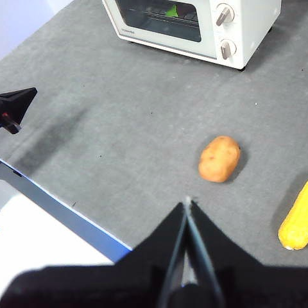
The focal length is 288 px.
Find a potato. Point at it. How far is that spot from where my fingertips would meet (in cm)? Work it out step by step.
Where the fingertips would meet: at (187, 208), depth: about 13.4 cm
Potato: at (219, 158), depth: about 48.2 cm
Forward = object depth - fingertip depth = 48.2 - 13.4 = 34.8 cm
Right of the fingertips: about 5.3 cm
Down from the fingertips: about -1.6 cm
Distance = sqrt(forward^2 + right^2 + down^2) = sqrt(34.8^2 + 5.3^2 + (-1.6)^2) = 35.2 cm
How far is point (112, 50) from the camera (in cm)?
78.1
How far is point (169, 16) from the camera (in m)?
0.62
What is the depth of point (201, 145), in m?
0.57
